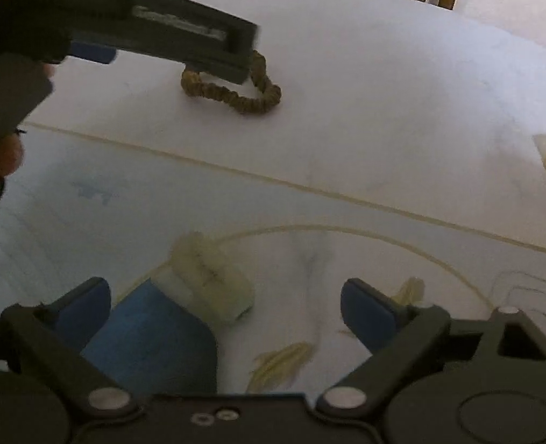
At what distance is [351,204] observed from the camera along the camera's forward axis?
0.236 metres

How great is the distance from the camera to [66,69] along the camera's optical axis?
12.24 inches

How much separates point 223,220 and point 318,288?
0.216ft

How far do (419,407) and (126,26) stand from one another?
13.8 centimetres

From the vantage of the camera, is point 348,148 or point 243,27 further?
point 348,148

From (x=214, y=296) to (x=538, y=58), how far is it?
416 millimetres

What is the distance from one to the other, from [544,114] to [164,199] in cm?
32.8

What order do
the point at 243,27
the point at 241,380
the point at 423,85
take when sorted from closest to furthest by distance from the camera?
the point at 243,27 < the point at 241,380 < the point at 423,85

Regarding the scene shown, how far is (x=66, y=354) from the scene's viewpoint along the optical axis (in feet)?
0.219

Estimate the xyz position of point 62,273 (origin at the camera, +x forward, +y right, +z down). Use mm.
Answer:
(203, -117, 31)

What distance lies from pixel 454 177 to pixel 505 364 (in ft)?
0.681

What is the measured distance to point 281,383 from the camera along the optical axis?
7.02 inches

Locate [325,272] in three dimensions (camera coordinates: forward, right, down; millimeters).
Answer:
(211, 28, 27)

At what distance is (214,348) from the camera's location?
0.612ft

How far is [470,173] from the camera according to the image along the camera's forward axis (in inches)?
9.92

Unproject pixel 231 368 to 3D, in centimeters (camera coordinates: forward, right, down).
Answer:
(18.1, -1.8, 7.0)

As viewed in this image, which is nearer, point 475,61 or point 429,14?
point 475,61

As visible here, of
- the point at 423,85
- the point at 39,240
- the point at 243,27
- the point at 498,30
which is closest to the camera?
the point at 243,27

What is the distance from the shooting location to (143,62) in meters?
0.313

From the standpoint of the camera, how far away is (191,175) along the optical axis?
24.5 centimetres

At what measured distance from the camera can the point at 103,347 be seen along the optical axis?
0.182 m

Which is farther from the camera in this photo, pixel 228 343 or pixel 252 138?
pixel 252 138

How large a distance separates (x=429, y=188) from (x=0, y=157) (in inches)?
9.43
